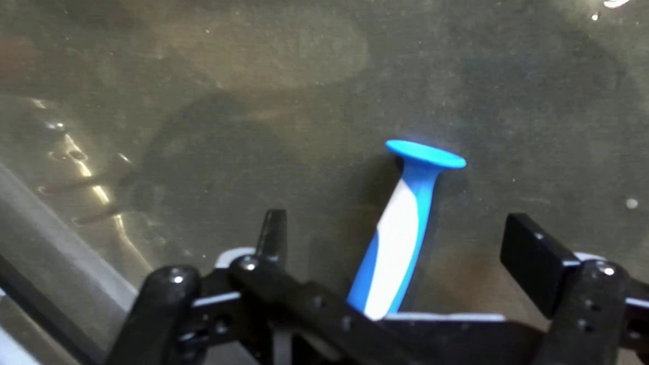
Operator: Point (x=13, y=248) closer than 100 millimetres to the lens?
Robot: no
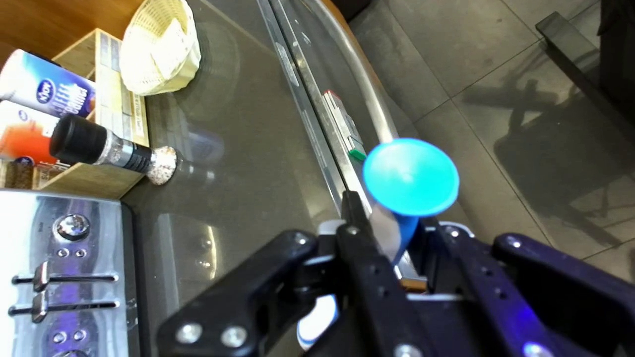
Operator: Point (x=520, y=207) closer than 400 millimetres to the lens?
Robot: no
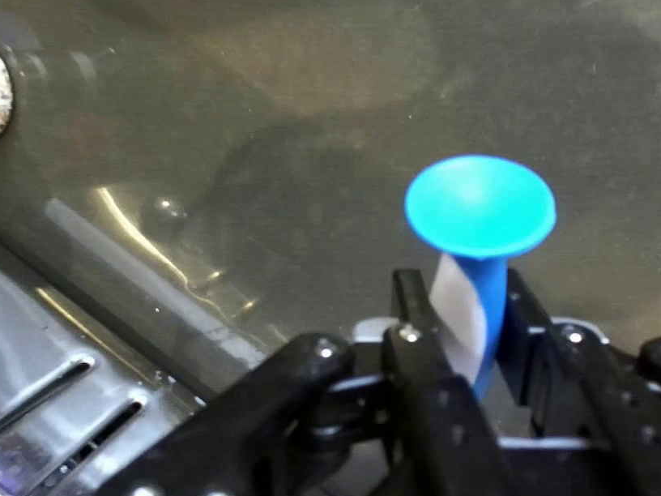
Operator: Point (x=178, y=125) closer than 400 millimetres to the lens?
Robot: yes
